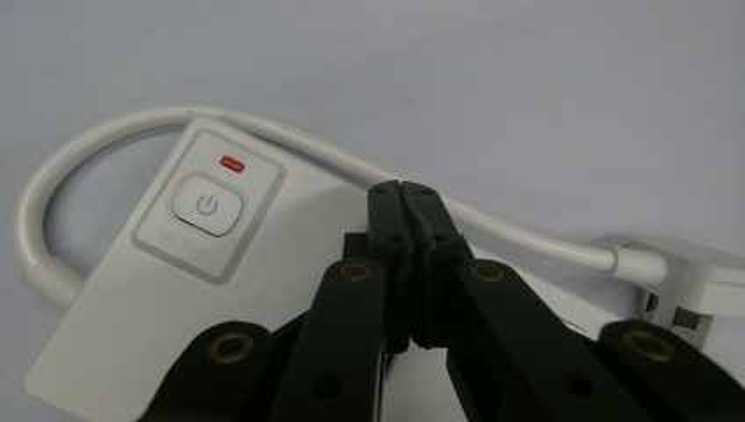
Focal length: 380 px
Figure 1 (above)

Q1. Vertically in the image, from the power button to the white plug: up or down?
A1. down

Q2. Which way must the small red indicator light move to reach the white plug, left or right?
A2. right

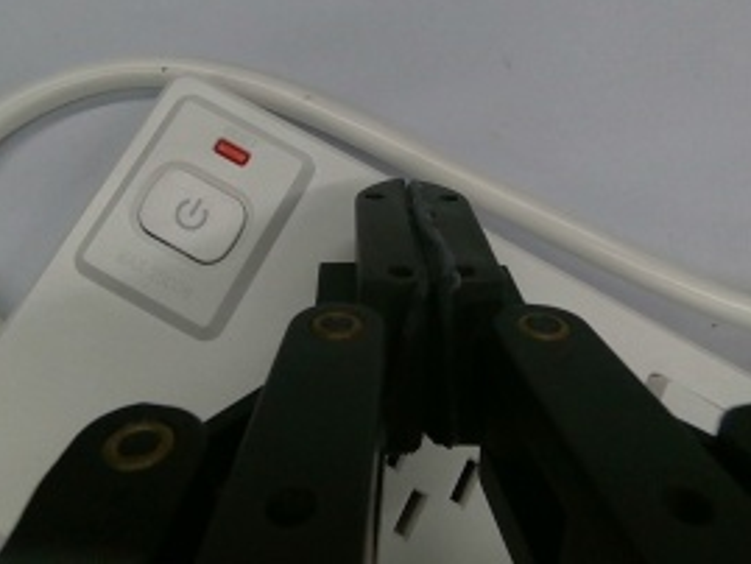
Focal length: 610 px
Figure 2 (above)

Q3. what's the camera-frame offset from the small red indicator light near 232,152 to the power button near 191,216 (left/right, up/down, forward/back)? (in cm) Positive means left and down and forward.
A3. 0.7, 1.2, -0.4

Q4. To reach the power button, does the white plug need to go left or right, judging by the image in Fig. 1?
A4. left

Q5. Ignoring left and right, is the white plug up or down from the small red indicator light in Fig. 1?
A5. down

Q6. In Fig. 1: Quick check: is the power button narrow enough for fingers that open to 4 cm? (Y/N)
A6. Y.

